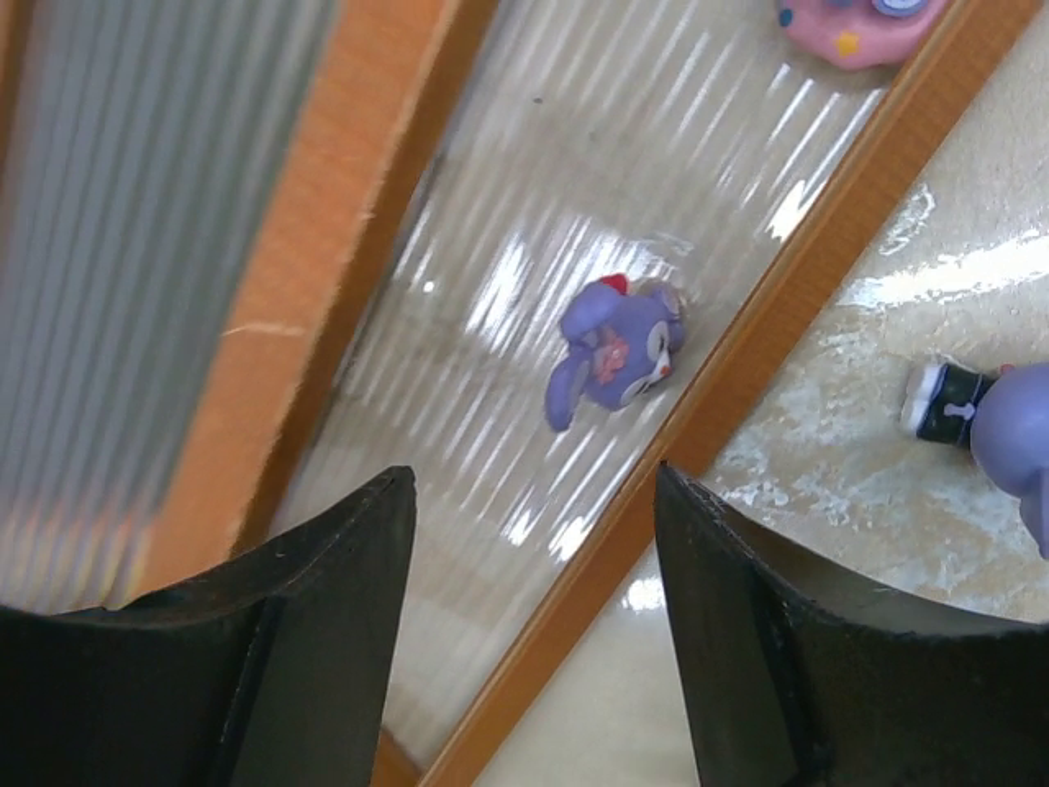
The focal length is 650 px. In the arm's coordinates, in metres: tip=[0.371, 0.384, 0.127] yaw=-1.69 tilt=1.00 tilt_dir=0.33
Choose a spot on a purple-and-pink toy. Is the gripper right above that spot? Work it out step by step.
Purple-and-pink toy: pixel (992, 417)
Spot straight below the gripper: (662, 455)
Offset right in the image ~ 0.090 m
Offset up in the image ~ 0.015 m
Image right, in the arm's axes = (cos(yaw), sin(yaw)) = (cos(-1.69), sin(-1.69)) = (-0.119, -0.993)
Image up, in the arm's axes = (-sin(yaw), cos(yaw)) = (0.993, -0.119)
Move = offset right * image right + offset up * image up = 0.090 * (-0.119, -0.993) + 0.015 * (0.993, -0.119) = (0.004, -0.091) m
New position = tip + move = (0.371, 0.384) + (0.004, -0.091) = (0.375, 0.293) m
Distance to move = sqrt(0.004**2 + (-0.091)**2) = 0.091 m
Lined up (within 0.02 m)? 0.091 >= 0.02, so no
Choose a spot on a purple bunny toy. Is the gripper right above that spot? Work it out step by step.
Purple bunny toy: pixel (620, 335)
Spot straight below the gripper: (662, 455)
Offset right in the image ~ 0.002 m
Offset up in the image ~ 0.037 m
Image right, in the arm's axes = (cos(yaw), sin(yaw)) = (cos(-1.69), sin(-1.69)) = (-0.119, -0.993)
Image up, in the arm's axes = (-sin(yaw), cos(yaw)) = (0.993, -0.119)
Move = offset right * image right + offset up * image up = 0.002 * (-0.119, -0.993) + 0.037 * (0.993, -0.119) = (0.037, -0.006) m
New position = tip + move = (0.371, 0.384) + (0.037, -0.006) = (0.408, 0.378) m
Distance to move = sqrt(0.037**2 + (-0.006)**2) = 0.037 m
Lined up (within 0.02 m)? 0.037 >= 0.02, so no
